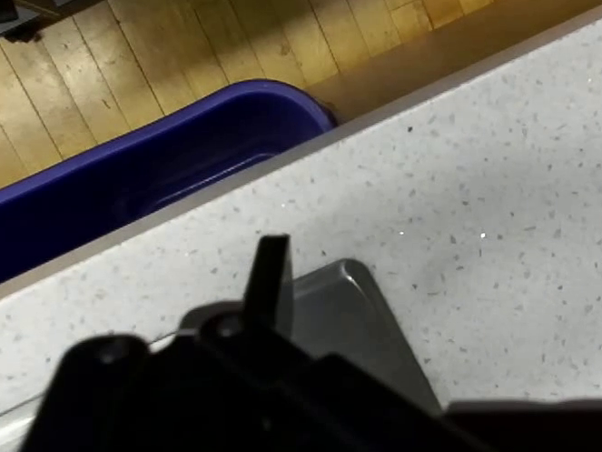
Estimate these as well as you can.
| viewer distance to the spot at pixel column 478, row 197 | 0.260 meters |
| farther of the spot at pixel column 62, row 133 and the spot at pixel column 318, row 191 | the spot at pixel column 62, row 133 |
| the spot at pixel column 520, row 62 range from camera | 0.248 meters |
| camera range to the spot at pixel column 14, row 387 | 0.259 meters |
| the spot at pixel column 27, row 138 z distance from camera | 1.098 meters |
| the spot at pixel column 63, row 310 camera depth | 0.254 meters |
